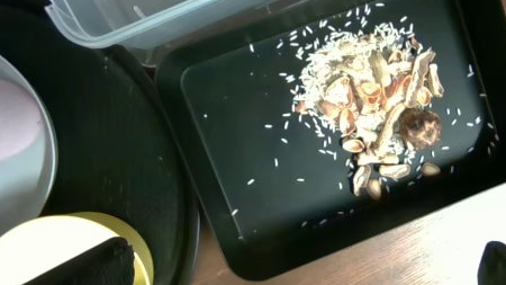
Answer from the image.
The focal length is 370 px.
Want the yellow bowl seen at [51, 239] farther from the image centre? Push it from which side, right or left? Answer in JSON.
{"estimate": "right"}
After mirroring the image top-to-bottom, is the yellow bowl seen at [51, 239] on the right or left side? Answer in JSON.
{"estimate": "left"}
